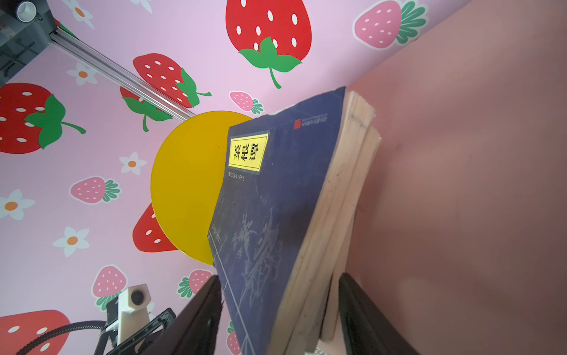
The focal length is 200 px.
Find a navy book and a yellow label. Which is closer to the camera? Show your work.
Navy book: at (280, 147), depth ≈ 13.2 cm
Yellow label: at (247, 147), depth ≈ 19.2 cm
Compare the depths: 13.2 < 19.2
Closer to the camera: navy book
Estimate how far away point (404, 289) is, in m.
0.09
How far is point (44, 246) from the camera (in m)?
0.45
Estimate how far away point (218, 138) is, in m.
0.28
